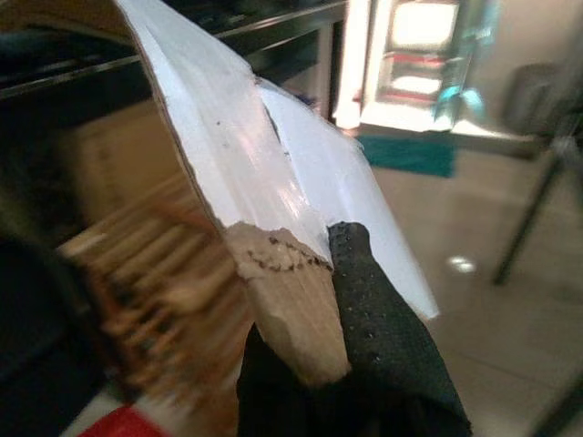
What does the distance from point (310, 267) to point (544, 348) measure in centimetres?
105.7

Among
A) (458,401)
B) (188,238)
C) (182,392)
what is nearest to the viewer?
(458,401)

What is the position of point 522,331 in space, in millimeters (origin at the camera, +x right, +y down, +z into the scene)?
(572, 289, 916)

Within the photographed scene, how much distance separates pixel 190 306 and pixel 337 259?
0.42 metres

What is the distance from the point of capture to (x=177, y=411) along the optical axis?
2.610 feet

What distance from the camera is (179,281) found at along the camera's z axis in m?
0.48

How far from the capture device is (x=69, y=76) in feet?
1.68

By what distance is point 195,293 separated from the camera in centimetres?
46.9

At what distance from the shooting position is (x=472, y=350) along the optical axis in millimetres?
873

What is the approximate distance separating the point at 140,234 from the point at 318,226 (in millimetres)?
536

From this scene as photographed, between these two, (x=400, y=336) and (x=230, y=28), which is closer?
(x=400, y=336)

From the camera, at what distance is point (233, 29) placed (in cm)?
82.2

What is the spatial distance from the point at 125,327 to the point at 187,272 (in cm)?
23.5

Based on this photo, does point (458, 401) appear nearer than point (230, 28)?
Yes

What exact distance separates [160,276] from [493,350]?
79.3 centimetres

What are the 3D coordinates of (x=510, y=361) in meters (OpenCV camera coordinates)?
(0.505, 0.340, 0.854)

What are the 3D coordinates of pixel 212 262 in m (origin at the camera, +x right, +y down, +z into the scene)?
(-0.114, 0.064, 0.513)

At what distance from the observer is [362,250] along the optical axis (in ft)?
0.26

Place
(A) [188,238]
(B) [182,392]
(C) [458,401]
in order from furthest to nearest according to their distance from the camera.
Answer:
(B) [182,392]
(A) [188,238]
(C) [458,401]

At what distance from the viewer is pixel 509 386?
81.1 cm

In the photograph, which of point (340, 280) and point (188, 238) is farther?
point (188, 238)

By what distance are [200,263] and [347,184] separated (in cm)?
38.9

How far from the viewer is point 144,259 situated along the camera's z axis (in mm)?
527
